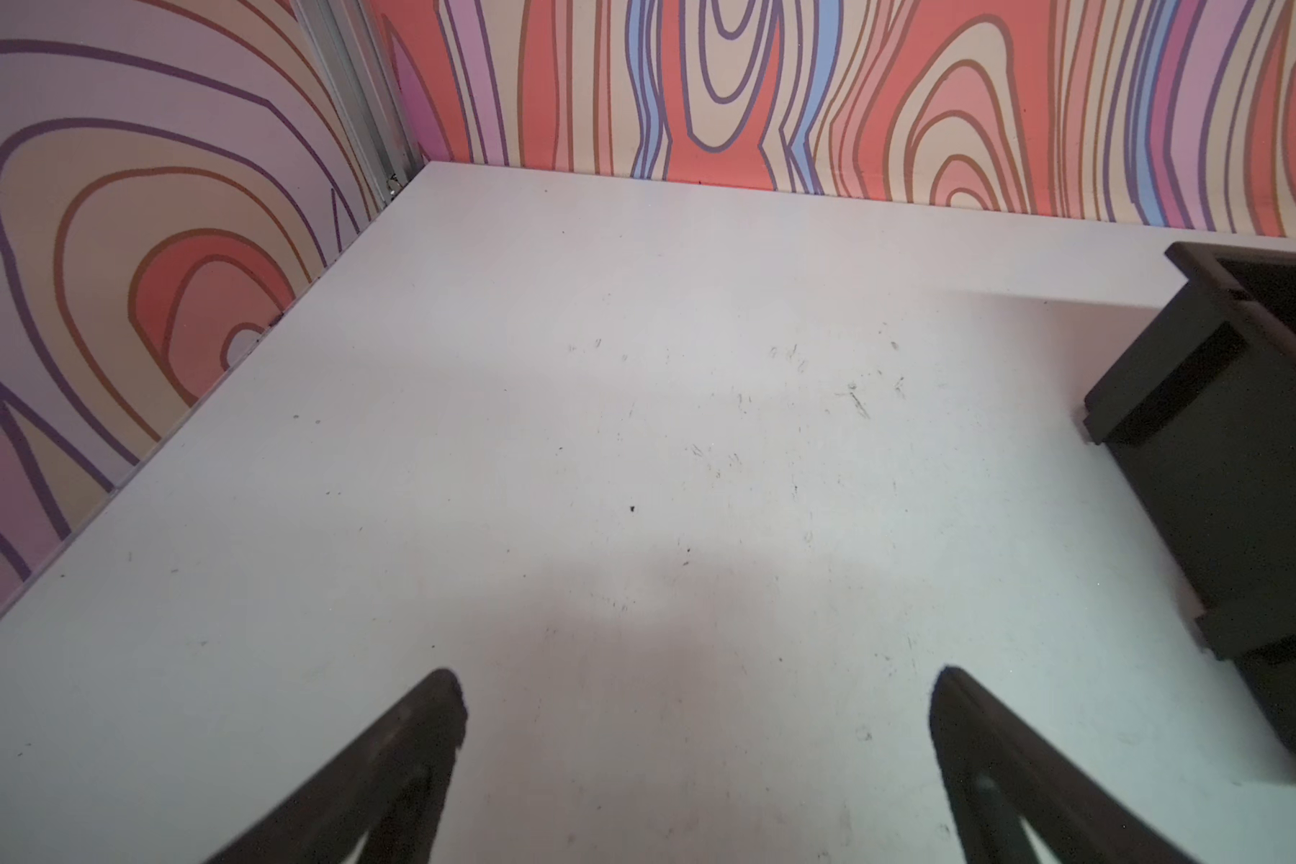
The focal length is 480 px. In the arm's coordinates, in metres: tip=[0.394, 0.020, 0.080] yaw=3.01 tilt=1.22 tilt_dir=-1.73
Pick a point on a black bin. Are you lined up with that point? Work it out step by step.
Black bin: pixel (1235, 418)
Spot straight below the gripper: (678, 777)
Gap right in the picture ≈ 0.198 m
Gap up in the picture ≈ 0.091 m
Picture right, in the arm's axes = (cos(yaw), sin(yaw)) = (cos(3.01), sin(3.01)) = (-0.991, 0.131)
Picture up, in the arm's axes = (-sin(yaw), cos(yaw)) = (-0.131, -0.991)
Move = gap right × picture right + gap up × picture up = 0.198 × (-0.991, 0.131) + 0.091 × (-0.131, -0.991) = (-0.208, -0.064) m
New position = tip + move = (0.394, 0.020) + (-0.208, -0.064) = (0.186, -0.044) m
Length of the move = √((-0.208)² + (-0.064)²) = 0.218 m
Lined up (within 0.02 m)? 0.218 ≥ 0.02, so no
